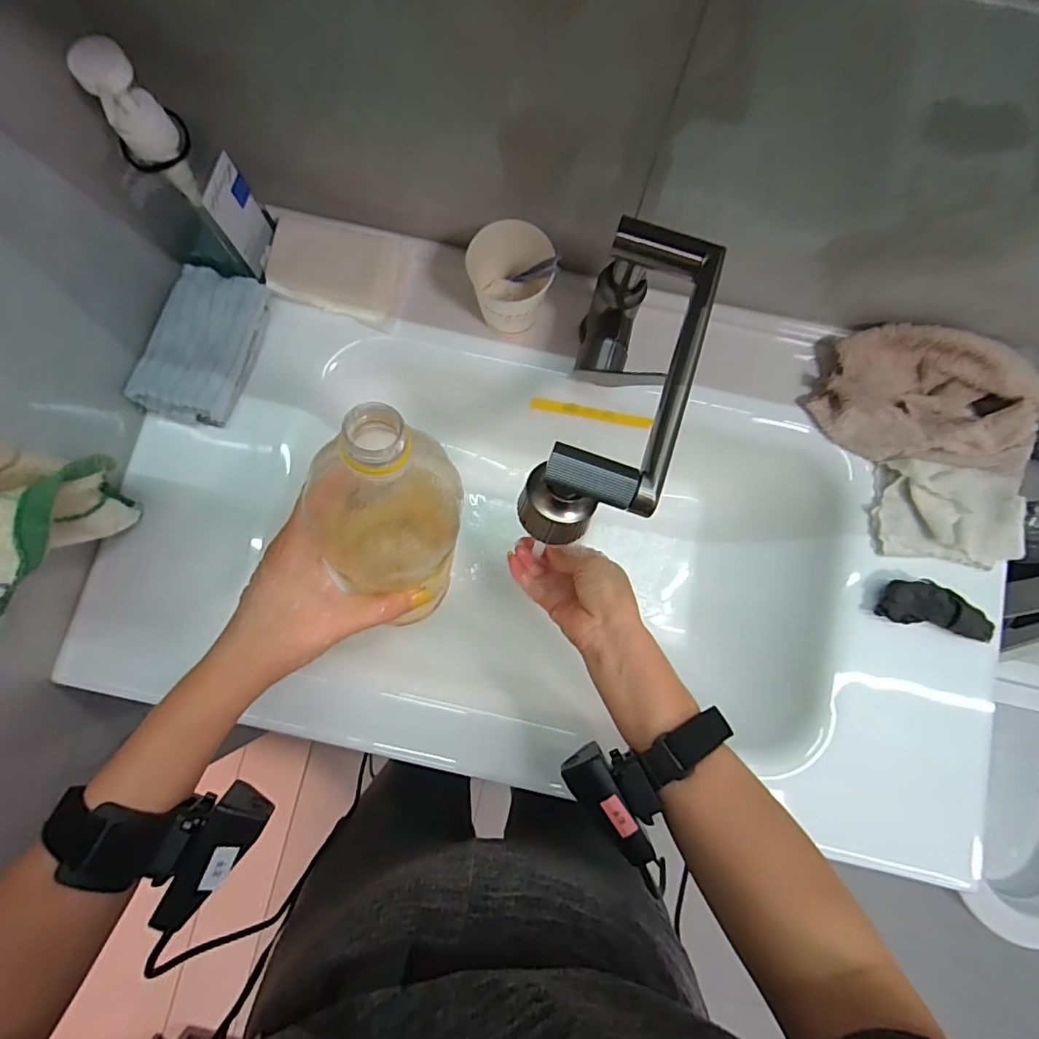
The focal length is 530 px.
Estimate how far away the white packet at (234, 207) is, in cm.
44.7
